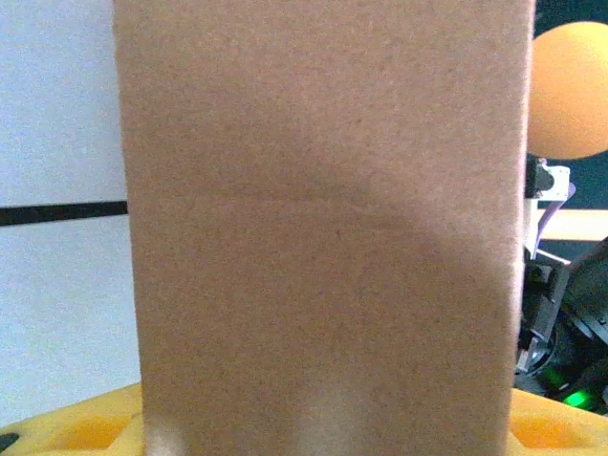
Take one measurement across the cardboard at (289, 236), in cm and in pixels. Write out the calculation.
Physical size ≈ 5.0 cm
Opposite edges: (132, 236), (521, 236)
Size in the image = 521 - 132 = 389 px
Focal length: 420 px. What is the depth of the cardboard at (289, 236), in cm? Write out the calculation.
Distance = focal length × physical size / size in the image = 420 × 5.0 / 389 = 5.4 cm
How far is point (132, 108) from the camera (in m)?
0.052
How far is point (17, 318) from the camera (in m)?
0.086
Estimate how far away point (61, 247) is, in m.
0.095
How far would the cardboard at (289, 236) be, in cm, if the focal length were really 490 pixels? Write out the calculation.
Distance = focal length × physical size / size in the image = 490 × 5.0 / 389 = 6.3 cm
